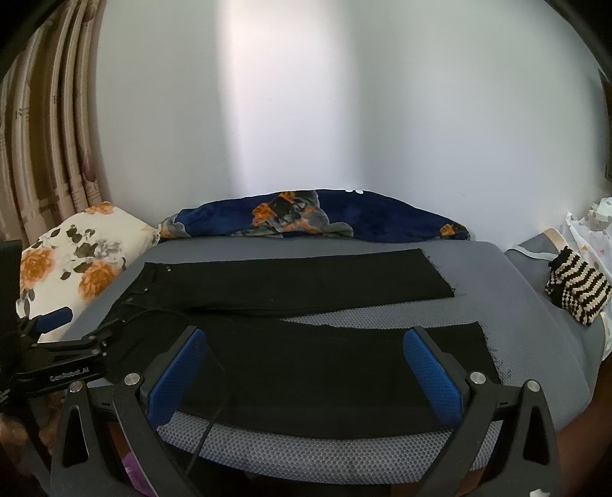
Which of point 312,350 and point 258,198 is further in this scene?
point 258,198

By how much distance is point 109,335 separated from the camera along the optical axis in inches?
5.42

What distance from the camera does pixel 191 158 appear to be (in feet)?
2.291

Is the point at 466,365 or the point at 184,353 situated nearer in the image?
the point at 184,353

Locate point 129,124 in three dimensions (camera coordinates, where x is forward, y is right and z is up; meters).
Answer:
(0.638, -0.720, 0.552)

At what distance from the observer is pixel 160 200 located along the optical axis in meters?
0.803

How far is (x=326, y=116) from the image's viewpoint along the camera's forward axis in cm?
57.8

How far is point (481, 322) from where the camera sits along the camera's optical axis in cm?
34.0

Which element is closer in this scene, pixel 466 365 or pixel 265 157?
pixel 466 365

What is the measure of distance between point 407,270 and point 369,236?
0.526 feet

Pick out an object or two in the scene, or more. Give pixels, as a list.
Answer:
- striped knit (578, 294)

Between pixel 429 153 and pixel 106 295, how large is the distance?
3.339 ft

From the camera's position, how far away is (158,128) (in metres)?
0.645

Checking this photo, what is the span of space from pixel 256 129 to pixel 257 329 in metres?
0.570

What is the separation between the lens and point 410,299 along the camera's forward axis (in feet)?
1.387

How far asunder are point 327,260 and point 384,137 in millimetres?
389

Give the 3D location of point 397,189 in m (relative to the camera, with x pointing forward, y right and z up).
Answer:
(0.651, 0.275, 0.210)

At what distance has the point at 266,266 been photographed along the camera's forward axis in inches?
22.08
